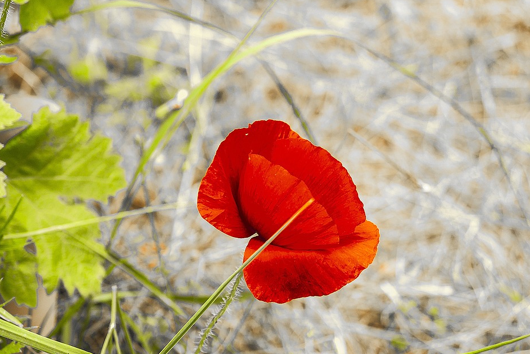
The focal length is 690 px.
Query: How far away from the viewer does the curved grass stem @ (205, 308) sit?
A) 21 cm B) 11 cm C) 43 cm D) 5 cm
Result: A
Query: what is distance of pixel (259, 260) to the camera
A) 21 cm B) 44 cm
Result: A
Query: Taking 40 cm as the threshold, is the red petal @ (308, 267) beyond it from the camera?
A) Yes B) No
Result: B
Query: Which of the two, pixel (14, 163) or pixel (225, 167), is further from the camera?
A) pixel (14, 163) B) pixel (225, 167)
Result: A
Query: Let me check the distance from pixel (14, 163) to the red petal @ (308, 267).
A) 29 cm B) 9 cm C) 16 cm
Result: C
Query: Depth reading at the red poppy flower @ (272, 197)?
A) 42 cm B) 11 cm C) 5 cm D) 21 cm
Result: D
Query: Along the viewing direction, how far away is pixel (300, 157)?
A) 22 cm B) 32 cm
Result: A
